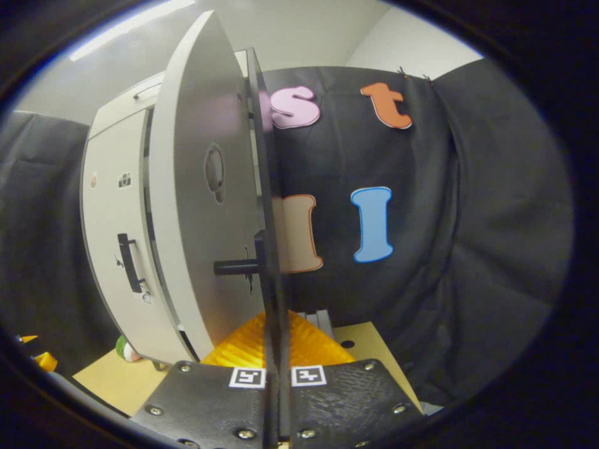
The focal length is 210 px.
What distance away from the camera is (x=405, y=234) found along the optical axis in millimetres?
688

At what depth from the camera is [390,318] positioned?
0.764m

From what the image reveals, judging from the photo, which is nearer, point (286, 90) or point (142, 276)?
point (142, 276)

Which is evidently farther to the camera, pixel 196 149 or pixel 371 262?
pixel 371 262

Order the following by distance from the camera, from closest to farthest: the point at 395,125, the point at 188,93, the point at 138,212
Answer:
1. the point at 188,93
2. the point at 138,212
3. the point at 395,125

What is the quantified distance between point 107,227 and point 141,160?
0.192 m

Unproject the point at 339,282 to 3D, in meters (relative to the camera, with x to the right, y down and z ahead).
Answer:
(0.158, 0.247, 0.723)

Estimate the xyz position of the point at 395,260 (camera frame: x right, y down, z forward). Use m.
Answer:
(0.377, 0.157, 0.704)

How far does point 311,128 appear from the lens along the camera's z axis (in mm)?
645

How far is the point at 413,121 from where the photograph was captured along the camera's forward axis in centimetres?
62.3

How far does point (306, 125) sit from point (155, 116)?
2.228 ft

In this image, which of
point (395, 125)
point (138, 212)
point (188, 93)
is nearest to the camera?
point (188, 93)

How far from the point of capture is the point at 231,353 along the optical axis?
0.077 m

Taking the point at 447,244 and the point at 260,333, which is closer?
the point at 260,333

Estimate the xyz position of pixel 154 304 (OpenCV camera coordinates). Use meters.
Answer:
(-0.302, 0.192, 0.308)

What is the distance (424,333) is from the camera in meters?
0.762

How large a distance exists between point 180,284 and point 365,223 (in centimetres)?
67.5

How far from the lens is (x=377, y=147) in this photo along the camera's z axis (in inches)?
25.54

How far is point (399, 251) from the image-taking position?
0.698 meters

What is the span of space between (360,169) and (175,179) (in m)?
0.674

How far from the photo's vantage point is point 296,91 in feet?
2.071

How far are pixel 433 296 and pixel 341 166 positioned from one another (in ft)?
2.560

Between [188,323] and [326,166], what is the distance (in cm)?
66.3
